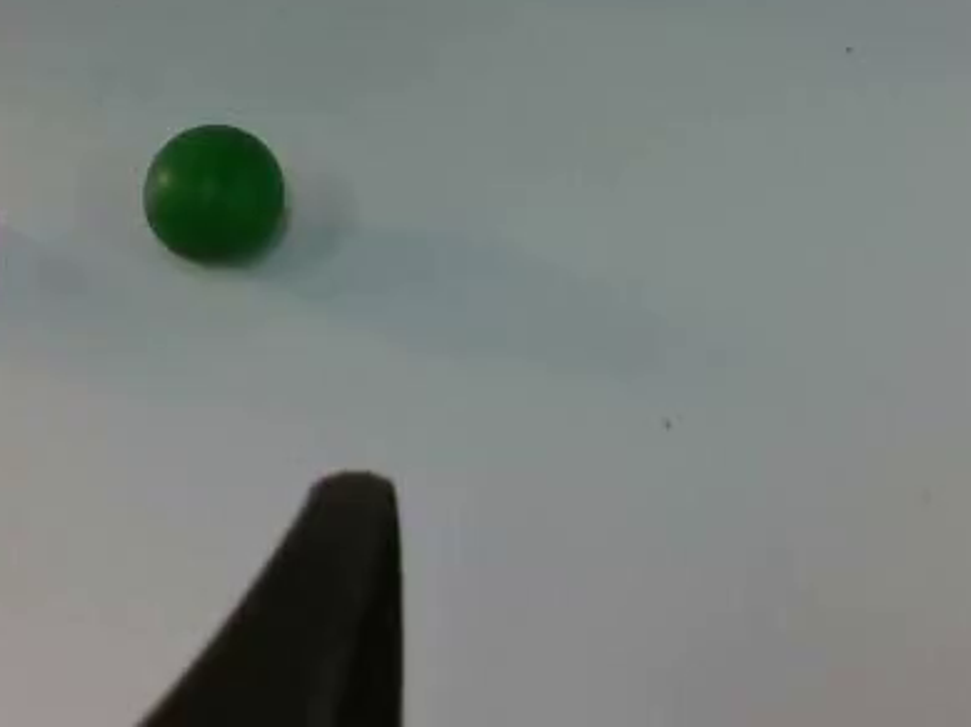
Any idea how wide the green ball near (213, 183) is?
4.3 centimetres
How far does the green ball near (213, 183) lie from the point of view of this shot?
46.6 centimetres
